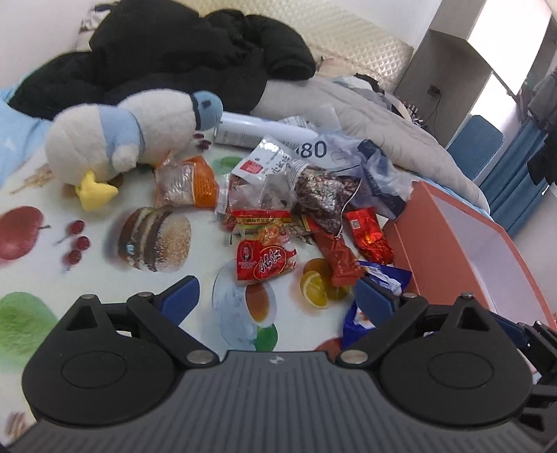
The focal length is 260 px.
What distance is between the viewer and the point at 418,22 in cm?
136.8

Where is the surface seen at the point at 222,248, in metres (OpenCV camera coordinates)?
(-0.065, 0.033, 0.297)

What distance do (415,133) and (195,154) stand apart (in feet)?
3.023

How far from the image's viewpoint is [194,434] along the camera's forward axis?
0.113ft

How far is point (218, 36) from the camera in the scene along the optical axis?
0.463m

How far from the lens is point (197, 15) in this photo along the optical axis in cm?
43.1

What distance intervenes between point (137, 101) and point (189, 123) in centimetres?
8.1

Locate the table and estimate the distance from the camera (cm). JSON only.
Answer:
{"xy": [104, 286], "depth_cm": 20.5}

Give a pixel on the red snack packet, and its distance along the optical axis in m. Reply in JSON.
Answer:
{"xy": [265, 263], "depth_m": 0.280}

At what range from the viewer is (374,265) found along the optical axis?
349 mm

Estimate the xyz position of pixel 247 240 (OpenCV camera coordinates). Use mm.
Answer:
(-32, 22, 267)

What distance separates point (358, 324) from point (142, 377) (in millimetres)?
252

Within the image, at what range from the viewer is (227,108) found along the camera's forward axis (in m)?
0.501

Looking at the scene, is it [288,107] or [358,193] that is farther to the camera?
[288,107]

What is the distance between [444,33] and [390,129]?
4.631 ft

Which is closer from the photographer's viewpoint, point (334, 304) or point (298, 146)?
point (334, 304)

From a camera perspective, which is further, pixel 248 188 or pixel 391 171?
pixel 391 171

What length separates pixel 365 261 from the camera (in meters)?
0.371

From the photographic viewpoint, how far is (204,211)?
12.89 inches

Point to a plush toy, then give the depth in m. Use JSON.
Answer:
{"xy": [132, 139], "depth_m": 0.252}
